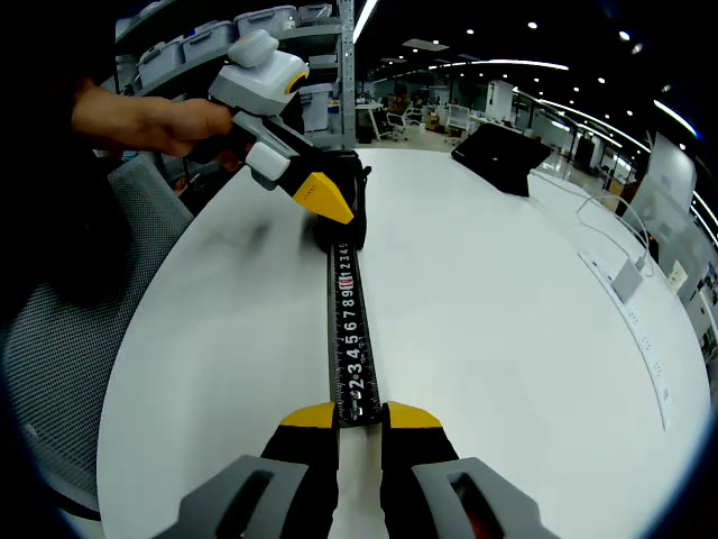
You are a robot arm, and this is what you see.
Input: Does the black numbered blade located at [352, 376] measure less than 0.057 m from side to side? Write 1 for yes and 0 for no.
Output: 1
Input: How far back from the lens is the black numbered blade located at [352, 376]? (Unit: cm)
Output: Roughly 12.1 cm from the viewpoint.
